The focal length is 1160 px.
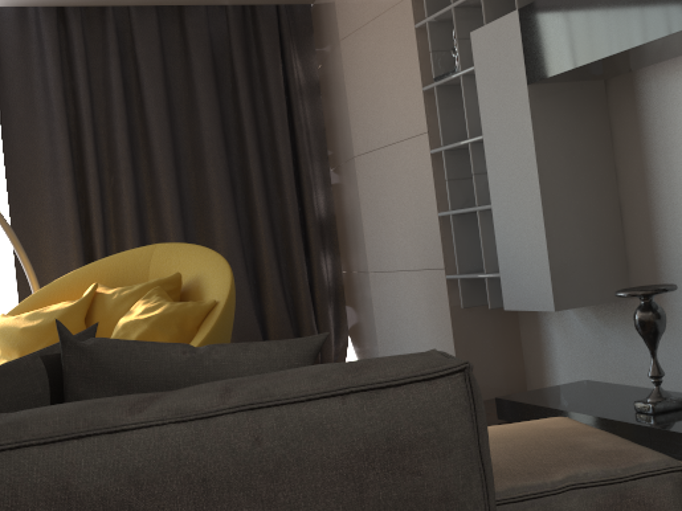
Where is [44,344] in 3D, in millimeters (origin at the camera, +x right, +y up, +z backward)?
(-1373, -418, -5725)

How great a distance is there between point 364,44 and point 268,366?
15.4ft

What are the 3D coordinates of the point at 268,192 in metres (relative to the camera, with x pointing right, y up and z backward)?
(-0.47, 0.42, -7.93)

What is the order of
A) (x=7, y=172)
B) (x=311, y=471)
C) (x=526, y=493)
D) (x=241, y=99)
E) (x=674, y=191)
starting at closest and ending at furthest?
(x=311, y=471) < (x=526, y=493) < (x=674, y=191) < (x=7, y=172) < (x=241, y=99)

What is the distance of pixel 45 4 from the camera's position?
7.17 metres

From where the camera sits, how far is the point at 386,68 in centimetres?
634

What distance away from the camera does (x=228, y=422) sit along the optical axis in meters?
1.80

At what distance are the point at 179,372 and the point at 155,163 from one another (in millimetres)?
5600

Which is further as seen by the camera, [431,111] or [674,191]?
[431,111]

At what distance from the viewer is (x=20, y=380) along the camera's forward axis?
6.94 ft

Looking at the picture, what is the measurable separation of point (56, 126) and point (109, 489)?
582 cm

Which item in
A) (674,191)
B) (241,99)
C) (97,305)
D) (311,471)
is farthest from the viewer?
(241,99)

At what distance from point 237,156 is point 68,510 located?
623 cm

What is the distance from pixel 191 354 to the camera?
83.2 inches

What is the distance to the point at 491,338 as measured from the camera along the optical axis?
5973 mm

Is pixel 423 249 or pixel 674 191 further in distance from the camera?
pixel 423 249

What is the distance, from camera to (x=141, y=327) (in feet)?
17.8

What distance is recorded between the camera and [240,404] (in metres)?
1.82

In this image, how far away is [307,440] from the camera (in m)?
1.81

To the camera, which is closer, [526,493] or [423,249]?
[526,493]

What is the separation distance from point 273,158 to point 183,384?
5908mm

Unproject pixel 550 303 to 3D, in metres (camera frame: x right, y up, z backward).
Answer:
(0.88, -0.21, -4.86)

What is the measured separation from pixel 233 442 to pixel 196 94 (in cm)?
607
